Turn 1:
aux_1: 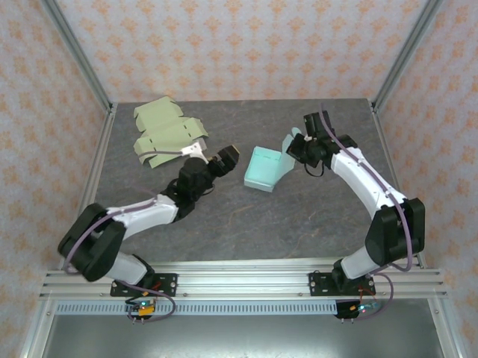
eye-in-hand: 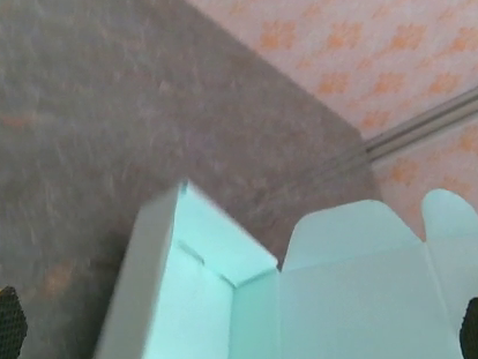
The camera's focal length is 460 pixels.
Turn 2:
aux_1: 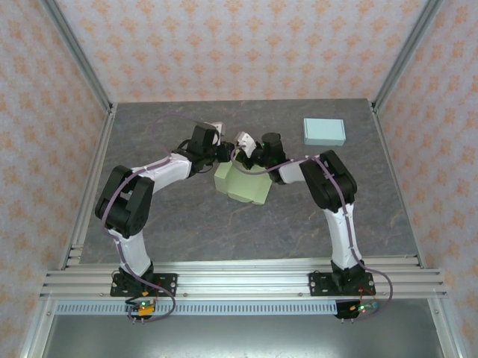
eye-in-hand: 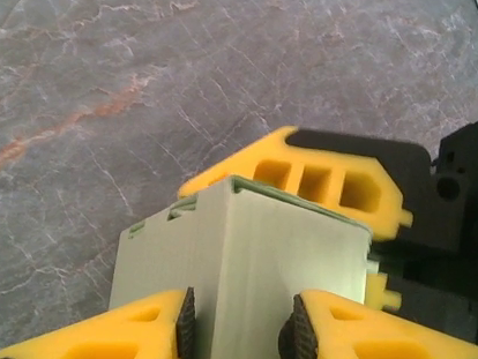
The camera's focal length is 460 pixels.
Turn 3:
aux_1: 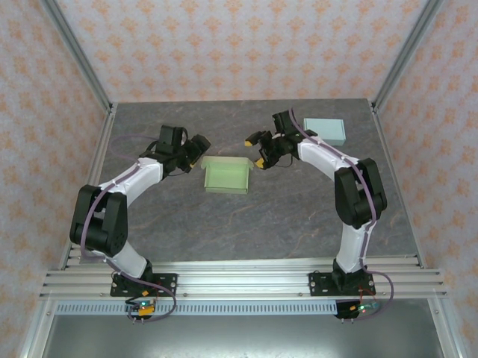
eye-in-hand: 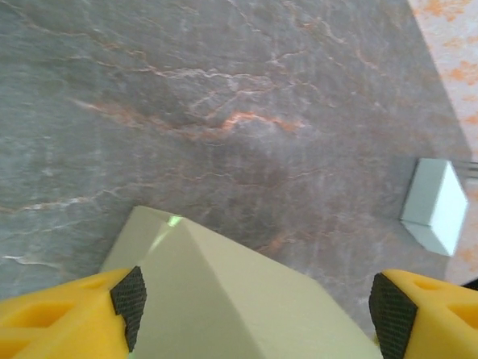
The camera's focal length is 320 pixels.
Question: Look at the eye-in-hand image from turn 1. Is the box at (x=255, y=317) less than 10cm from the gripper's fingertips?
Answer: no

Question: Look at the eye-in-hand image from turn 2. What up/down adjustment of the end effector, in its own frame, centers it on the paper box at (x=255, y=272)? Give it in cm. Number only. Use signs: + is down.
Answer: -0.8

